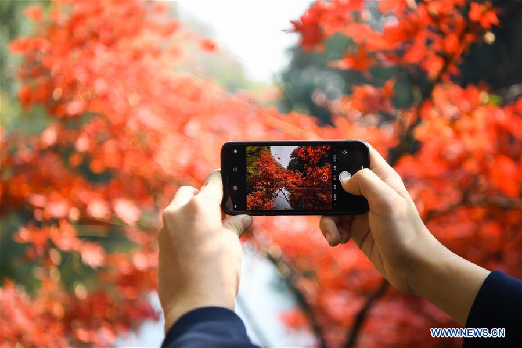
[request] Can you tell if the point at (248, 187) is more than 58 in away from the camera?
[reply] No
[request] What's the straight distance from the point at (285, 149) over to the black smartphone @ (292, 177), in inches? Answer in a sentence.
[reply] The straight-line distance between the point at (285, 149) and the black smartphone @ (292, 177) is 1.1 in.
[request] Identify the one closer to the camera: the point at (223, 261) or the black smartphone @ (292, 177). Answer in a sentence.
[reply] Out of the point at (223, 261) and the black smartphone @ (292, 177), closest to the camera is the point at (223, 261).
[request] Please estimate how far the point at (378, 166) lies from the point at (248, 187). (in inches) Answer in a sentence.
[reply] The segment joining the point at (378, 166) and the point at (248, 187) has a length of 5.0 in.
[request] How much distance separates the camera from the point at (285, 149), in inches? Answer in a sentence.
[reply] The point at (285, 149) appears at a camera distance of 23.9 in.
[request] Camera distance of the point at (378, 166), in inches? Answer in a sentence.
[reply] The point at (378, 166) appears at a camera distance of 22.7 in.
